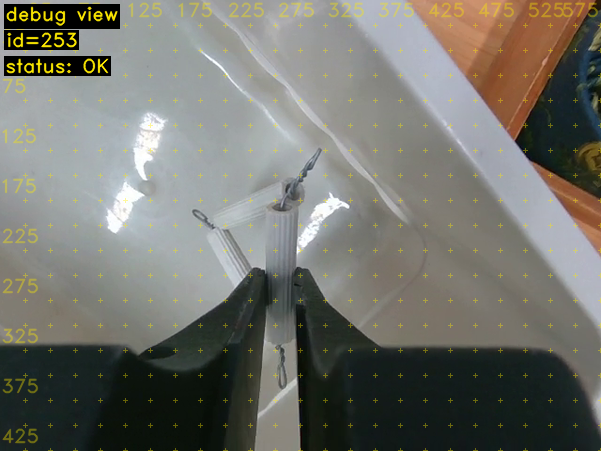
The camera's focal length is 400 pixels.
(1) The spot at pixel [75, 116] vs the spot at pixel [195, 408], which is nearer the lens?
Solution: the spot at pixel [195, 408]
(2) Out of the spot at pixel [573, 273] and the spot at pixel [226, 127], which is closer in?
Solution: the spot at pixel [573, 273]
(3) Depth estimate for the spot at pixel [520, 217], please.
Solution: 4.1 inches
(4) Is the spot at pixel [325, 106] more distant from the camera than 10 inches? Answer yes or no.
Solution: no
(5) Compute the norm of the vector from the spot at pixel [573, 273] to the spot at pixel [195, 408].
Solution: 4.1 inches
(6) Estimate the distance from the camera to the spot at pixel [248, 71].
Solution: 8.4 inches
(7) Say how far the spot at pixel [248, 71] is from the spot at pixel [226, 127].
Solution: 1.3 inches
